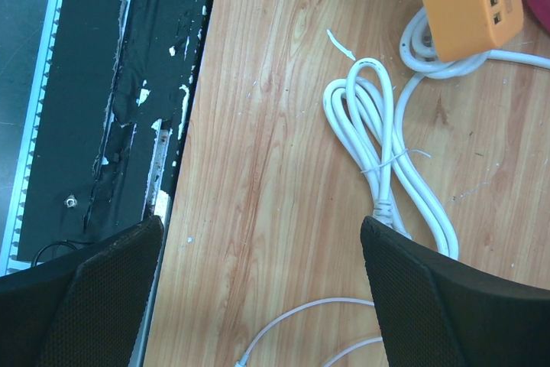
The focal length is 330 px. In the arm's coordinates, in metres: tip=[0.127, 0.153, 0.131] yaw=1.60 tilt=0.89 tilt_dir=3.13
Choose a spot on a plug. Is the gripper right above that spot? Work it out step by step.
Plug: pixel (473, 24)
Going straight down, the gripper lands at: (260, 208)
Offset right in the picture ≈ 0.117 m
Offset up in the picture ≈ 0.106 m
Picture right, in the arm's axes = (cos(yaw), sin(yaw)) = (cos(1.60), sin(1.60)) = (-0.029, 1.000)
Picture up, in the arm's axes = (-sin(yaw), cos(yaw)) = (-1.000, -0.029)
Move = offset right × picture right + offset up × picture up = 0.117 × (-0.029, 1.000) + 0.106 × (-1.000, -0.029) = (-0.109, 0.114) m
Goal = tip + move = (0.127, 0.153) + (-0.109, 0.114) = (0.018, 0.267) m
Length of the move = √((-0.109)² + 0.114²) = 0.158 m
Lined up (within 0.02 m)? 0.158 ≥ 0.02, so no
